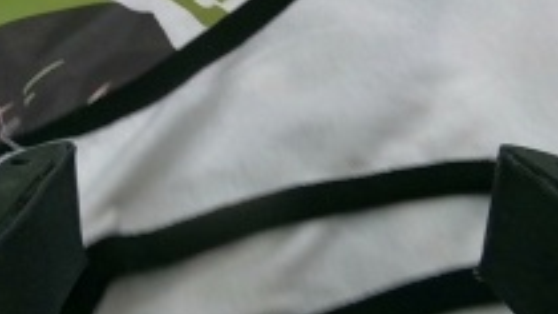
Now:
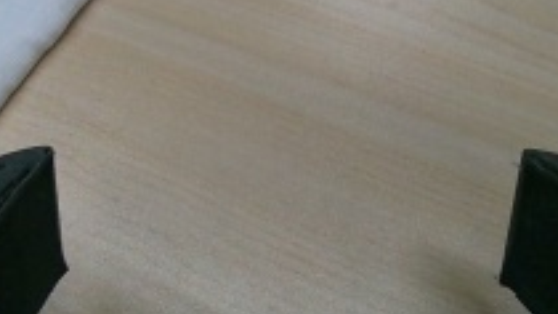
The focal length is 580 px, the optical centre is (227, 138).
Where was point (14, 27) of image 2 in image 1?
out of view
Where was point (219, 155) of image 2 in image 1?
out of view
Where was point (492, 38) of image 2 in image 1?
out of view
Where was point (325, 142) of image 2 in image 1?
out of view
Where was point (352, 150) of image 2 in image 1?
out of view
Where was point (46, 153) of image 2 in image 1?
on the gripper
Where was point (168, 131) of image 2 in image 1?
out of view
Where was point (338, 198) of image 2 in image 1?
out of view
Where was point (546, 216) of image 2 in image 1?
on the gripper
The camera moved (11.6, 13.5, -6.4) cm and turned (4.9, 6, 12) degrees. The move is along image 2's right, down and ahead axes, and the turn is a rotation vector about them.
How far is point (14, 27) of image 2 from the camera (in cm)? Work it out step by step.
Match in image 1: out of view, so can't triangulate
Estimated depth ≈ 14.5 cm
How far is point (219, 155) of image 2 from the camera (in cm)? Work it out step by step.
Match in image 1: out of view, so can't triangulate
Estimated depth ≈ 12.9 cm
